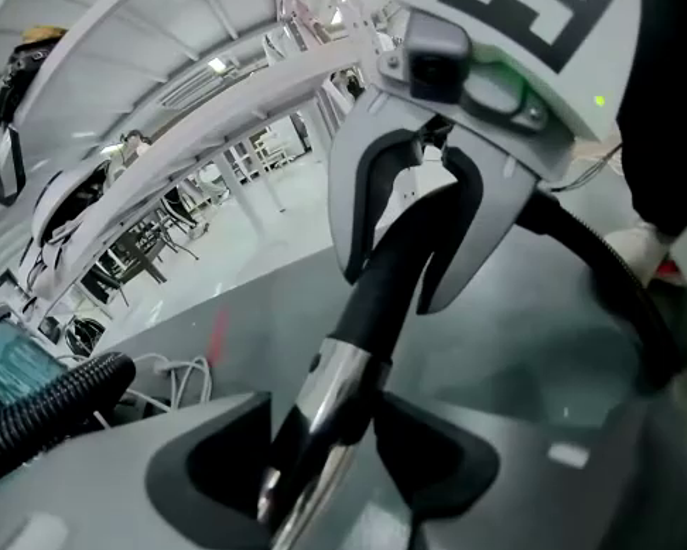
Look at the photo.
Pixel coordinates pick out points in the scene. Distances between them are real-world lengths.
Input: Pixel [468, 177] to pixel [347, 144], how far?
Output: 0.064 m
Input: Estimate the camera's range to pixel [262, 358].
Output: 0.300 m
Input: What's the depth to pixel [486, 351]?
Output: 0.221 m
